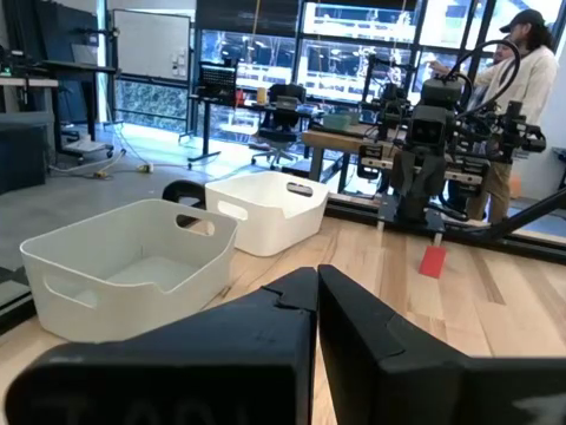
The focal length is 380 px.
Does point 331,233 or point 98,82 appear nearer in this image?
point 331,233

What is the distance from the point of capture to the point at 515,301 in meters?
0.528

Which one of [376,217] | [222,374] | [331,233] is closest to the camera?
[222,374]

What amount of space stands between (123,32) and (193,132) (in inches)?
57.11

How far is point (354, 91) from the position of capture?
4272mm

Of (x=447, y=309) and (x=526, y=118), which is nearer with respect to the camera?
(x=447, y=309)

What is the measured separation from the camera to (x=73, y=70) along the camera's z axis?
3.654 m

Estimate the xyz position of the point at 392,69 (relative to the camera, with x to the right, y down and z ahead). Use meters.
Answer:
(1.156, -1.518, 4.065)

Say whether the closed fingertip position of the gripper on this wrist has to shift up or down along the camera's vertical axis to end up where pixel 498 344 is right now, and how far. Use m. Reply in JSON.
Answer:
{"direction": "down", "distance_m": 0.128}

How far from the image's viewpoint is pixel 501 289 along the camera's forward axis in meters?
0.555

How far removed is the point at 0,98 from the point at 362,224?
3.946 metres

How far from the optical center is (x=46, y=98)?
11.061 feet

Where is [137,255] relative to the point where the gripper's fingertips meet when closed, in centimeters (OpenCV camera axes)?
(-19.7, 3.6, 38.1)

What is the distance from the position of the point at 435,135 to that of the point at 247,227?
0.993ft

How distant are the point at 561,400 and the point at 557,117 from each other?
469.5cm

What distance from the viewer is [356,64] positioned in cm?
420.4

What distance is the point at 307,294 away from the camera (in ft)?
0.277

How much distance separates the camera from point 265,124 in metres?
3.959

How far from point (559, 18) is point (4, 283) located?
4822 millimetres

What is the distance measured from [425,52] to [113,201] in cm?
346.0

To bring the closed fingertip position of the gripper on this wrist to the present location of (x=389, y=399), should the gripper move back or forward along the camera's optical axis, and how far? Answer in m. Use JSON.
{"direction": "back", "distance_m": 0.056}

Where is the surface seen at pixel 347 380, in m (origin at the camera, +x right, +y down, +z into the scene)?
(0.012, 0.033, 0.074)

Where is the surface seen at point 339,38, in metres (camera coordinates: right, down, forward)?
(0.612, -1.903, 4.193)

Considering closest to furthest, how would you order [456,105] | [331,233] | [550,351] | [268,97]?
[550,351]
[456,105]
[331,233]
[268,97]

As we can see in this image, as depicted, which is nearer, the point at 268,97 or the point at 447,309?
the point at 447,309

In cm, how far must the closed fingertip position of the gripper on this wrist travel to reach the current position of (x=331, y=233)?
58.2

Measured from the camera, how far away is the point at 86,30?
3.756 m
